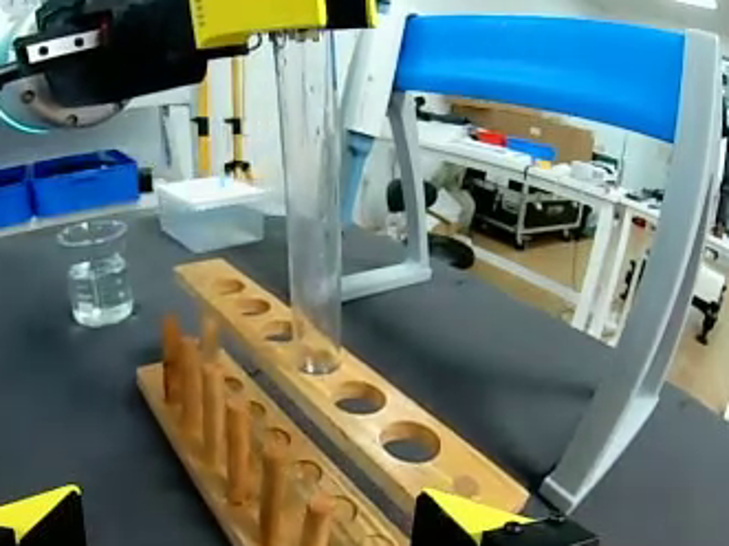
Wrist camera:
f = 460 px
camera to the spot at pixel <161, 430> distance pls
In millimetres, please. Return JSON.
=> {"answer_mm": 255}
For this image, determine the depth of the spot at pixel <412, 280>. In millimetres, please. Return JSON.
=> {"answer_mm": 503}
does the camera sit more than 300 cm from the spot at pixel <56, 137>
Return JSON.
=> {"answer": false}
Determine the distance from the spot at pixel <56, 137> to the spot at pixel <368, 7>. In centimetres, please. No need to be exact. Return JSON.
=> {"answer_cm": 225}
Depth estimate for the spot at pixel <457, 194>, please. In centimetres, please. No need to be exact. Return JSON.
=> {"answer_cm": 322}
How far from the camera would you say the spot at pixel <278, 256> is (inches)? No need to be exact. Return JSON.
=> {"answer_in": 22}
